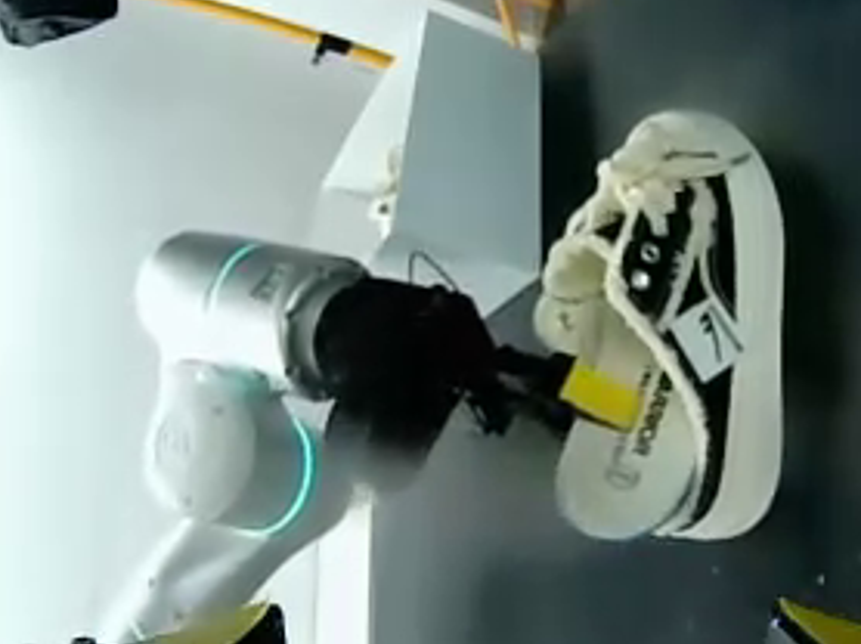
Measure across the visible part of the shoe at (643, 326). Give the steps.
Physical span ≈ 13.4 cm
Opposite edges: (534, 326), (782, 326)
Span in the image = 782 - 534 = 248 px
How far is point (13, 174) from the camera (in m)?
1.29
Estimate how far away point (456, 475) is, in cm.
63.7
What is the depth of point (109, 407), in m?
1.36
